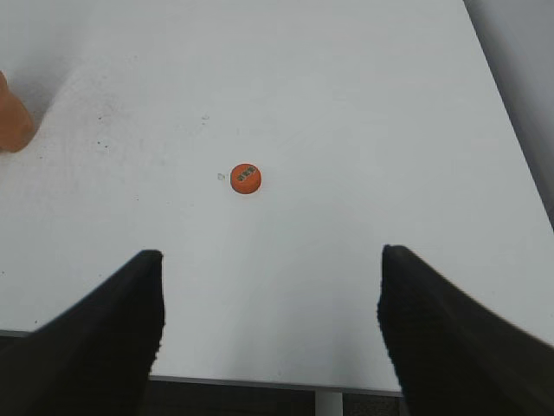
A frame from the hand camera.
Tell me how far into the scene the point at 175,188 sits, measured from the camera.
403 millimeters from the camera.
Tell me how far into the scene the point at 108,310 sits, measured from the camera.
86 millimeters from the camera.
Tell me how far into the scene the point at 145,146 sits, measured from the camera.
432 millimeters from the camera.
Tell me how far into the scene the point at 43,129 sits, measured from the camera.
436 millimeters from the camera.
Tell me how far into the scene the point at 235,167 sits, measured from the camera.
408 millimeters from the camera.
